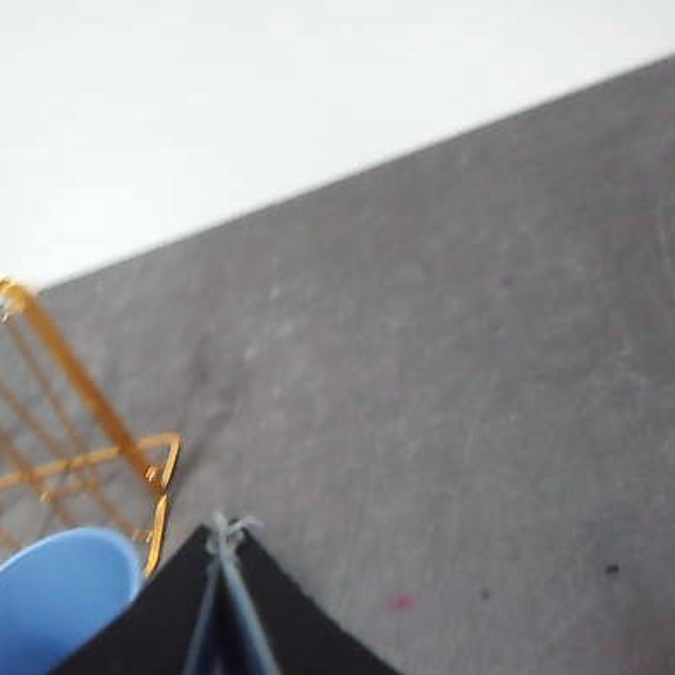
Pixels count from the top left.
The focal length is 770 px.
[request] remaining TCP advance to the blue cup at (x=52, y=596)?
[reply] Approx. 0.162 meters.
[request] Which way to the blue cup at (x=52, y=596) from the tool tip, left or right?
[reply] Left, I think.
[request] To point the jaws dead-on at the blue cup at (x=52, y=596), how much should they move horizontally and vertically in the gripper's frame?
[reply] It's 0.075 meters to the left and 0.129 meters down.
